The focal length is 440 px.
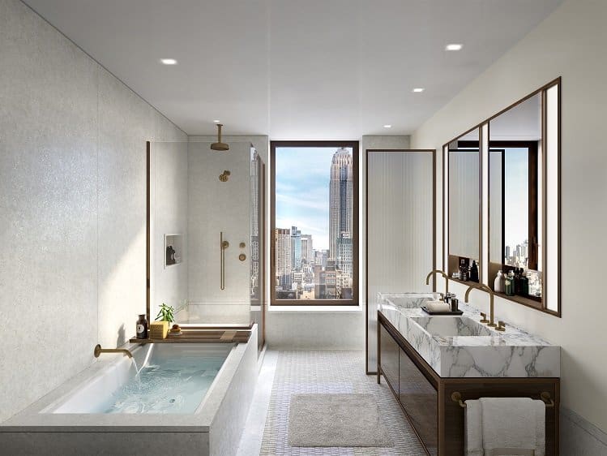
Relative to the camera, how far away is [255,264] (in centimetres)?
443

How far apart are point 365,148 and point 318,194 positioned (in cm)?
85

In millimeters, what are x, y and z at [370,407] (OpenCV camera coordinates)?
(548, 1462, 3618)

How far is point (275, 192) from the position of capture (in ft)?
18.9

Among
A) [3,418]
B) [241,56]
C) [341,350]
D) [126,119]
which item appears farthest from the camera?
[341,350]

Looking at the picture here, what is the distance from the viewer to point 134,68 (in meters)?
3.19

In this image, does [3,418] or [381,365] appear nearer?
[3,418]

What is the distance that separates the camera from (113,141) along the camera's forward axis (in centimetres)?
333

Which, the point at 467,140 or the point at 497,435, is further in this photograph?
the point at 467,140

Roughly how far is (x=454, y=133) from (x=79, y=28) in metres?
2.98

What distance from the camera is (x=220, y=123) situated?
15.8 feet

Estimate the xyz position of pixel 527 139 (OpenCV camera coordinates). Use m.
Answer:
(1.36, -0.53, 2.70)

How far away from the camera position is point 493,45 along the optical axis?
2778mm

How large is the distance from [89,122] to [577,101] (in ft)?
9.50

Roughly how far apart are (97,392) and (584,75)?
3.23 metres

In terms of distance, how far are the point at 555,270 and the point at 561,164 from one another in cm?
57

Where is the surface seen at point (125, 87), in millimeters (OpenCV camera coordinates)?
(-1422, -1122, 3542)

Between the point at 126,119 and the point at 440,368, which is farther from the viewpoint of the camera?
the point at 126,119

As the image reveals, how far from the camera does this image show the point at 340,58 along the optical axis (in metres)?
3.00

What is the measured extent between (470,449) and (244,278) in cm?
243

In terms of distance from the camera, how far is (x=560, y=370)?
234 cm

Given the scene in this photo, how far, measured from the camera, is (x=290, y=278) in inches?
226

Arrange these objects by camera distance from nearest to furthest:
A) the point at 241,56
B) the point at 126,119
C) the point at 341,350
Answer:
the point at 241,56
the point at 126,119
the point at 341,350
